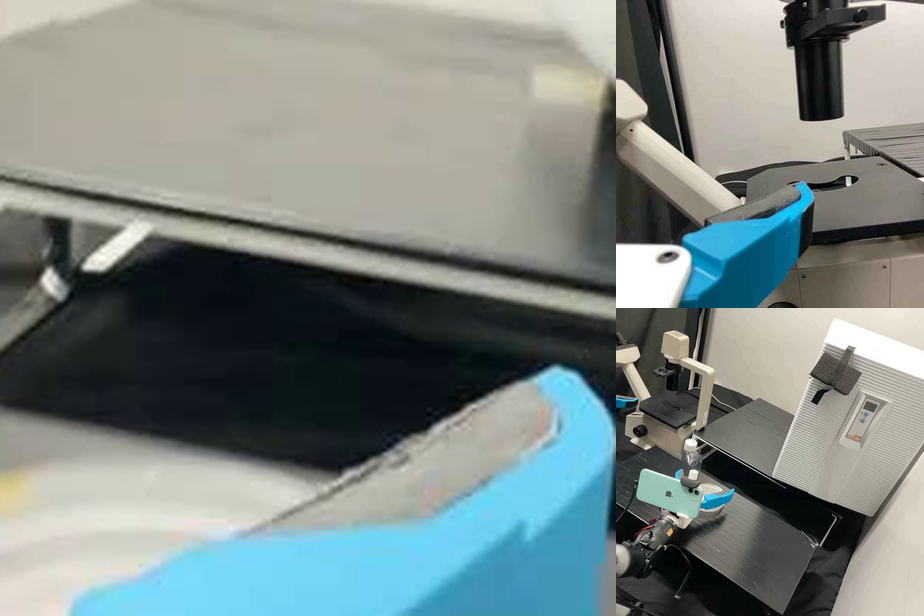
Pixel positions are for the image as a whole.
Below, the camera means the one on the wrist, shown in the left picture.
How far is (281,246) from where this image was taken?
0.415 meters

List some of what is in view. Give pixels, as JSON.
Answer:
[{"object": "partly yellow-edged pale dish", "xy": [84, 545]}]

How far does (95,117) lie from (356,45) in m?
0.264

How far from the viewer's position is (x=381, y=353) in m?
0.718

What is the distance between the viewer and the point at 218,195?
43.9 cm

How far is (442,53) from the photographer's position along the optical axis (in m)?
0.756

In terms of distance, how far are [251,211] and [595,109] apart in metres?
0.284

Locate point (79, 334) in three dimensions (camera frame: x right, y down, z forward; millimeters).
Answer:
(-129, 15, 722)

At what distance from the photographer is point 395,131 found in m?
0.553

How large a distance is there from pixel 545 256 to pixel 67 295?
1.366 ft

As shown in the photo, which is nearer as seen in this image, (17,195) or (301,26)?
(17,195)

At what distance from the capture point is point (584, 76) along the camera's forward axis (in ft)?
2.260

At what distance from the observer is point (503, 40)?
821 millimetres

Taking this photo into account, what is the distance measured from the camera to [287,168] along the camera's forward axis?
481 millimetres

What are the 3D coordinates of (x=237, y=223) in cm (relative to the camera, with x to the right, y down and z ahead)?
(-2.4, -2.8, 42.1)

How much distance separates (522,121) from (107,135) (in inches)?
8.28

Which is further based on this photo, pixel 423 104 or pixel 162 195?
pixel 423 104
